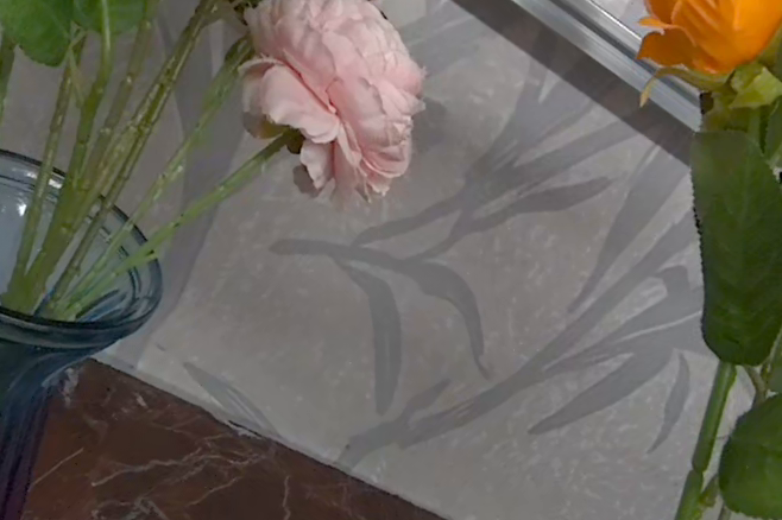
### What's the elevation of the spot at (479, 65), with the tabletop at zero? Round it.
Its height is 32 cm.

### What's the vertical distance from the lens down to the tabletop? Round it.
It's 38 cm up.

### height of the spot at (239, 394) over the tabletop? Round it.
Its height is 0 cm.

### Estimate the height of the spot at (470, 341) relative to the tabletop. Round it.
It's 13 cm up.

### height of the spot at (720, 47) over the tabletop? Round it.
It's 40 cm up.

